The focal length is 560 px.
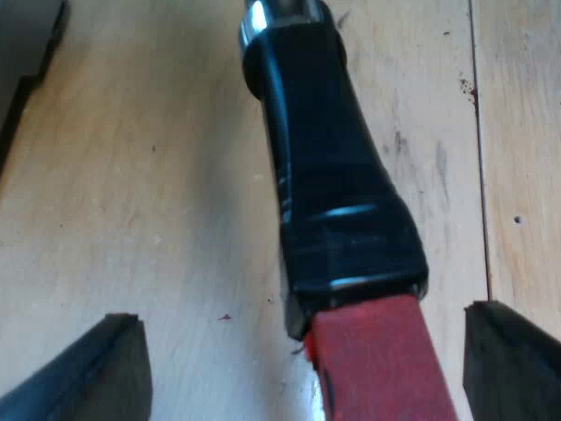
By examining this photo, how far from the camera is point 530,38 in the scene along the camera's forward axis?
1.117ft

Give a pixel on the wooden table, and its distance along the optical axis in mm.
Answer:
(127, 177), 296 mm

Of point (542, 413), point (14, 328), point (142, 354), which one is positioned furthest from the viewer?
point (14, 328)

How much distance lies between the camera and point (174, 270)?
27.1 cm

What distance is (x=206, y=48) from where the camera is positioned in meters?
0.340

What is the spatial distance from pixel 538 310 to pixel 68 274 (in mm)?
221

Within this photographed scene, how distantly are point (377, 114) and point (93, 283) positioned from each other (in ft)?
0.572

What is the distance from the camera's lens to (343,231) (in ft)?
0.349

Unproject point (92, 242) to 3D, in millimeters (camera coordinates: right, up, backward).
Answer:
(-92, -16, -278)

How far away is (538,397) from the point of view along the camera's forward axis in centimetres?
8.8

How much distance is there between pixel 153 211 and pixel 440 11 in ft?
0.706

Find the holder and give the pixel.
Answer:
(332,167)

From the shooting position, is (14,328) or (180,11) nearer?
(14,328)

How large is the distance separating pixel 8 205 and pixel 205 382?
13.7 cm

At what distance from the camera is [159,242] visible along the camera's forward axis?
278 millimetres

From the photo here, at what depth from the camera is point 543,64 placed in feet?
1.084

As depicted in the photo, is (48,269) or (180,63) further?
(180,63)

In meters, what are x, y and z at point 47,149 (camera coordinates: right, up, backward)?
(-0.124, 0.032, -0.305)

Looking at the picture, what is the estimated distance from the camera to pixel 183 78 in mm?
329
